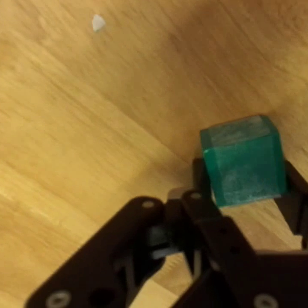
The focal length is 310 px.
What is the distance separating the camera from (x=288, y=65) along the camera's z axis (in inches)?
5.63

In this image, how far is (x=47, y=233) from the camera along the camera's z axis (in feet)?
0.655

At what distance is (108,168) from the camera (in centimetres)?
17.6

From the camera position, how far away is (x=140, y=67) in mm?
151

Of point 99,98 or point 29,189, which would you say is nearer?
point 99,98

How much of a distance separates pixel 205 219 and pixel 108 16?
9.9 cm

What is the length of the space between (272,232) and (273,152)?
0.247 ft

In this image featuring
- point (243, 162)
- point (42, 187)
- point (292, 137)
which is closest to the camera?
point (243, 162)

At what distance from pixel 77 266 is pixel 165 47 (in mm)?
102

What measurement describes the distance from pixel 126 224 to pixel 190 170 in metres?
0.074

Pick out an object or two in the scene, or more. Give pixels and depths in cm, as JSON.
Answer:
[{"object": "green block", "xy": [248, 167], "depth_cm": 13.6}]

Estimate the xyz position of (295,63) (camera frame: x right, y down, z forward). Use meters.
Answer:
(0.067, -0.043, 0.142)

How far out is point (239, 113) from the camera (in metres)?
0.156

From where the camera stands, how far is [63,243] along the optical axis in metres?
0.202

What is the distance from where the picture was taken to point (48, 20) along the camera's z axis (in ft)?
0.479

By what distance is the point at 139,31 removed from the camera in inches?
5.66

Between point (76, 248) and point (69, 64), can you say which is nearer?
point (69, 64)

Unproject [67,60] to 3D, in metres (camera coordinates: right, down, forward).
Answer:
(-0.040, -0.044, 0.153)
